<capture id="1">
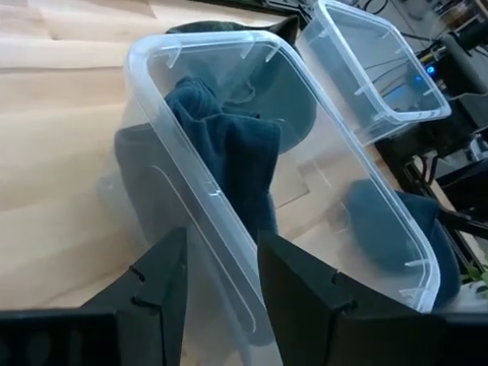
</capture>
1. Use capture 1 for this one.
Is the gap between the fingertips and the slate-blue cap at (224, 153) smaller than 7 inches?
yes
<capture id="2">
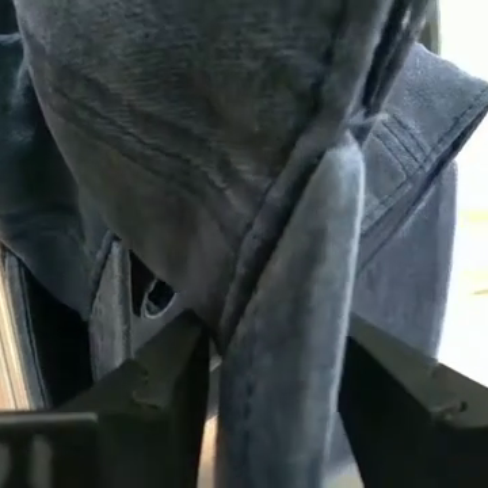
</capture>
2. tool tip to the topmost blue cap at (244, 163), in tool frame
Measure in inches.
left: 0.3 / up: 1.7 / back: 0.7
